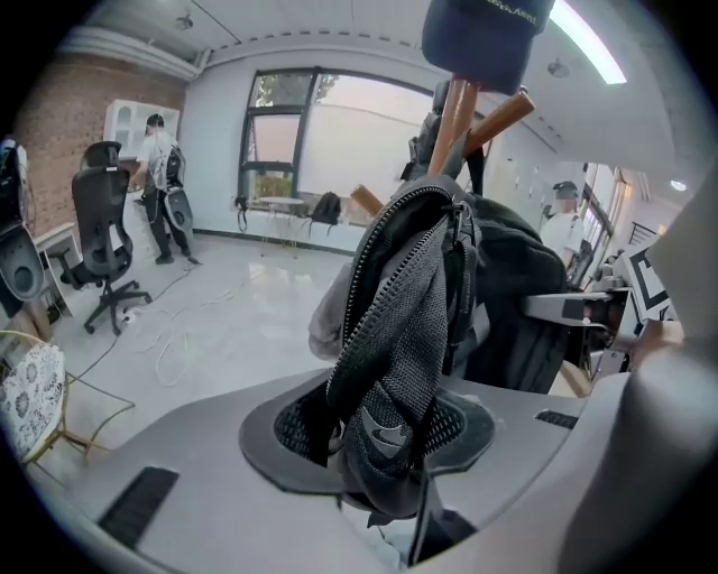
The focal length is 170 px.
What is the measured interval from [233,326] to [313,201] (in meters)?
1.907

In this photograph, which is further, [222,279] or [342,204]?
[342,204]

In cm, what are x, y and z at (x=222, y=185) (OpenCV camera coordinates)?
(-202.3, -146.3, 181.0)

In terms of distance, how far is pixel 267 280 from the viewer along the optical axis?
145.1 centimetres

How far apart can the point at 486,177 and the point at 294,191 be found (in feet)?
9.092

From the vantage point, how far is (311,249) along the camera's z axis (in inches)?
88.49

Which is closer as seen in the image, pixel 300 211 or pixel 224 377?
pixel 224 377

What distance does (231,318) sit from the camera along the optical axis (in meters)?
0.999

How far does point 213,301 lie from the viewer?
1076 millimetres

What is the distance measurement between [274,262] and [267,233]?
68.5 cm

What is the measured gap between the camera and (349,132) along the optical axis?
5.766 ft

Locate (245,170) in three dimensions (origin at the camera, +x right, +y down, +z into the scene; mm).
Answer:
(-1702, -1675, 1871)

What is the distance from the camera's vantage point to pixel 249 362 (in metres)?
0.792

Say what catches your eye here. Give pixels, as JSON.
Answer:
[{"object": "pegs", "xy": [454, 107]}, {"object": "black bag", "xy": [405, 338]}]

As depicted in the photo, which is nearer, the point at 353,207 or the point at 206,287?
the point at 206,287

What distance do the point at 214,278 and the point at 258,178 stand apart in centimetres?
162.7

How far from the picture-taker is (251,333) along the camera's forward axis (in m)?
0.952

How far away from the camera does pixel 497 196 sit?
171.0cm
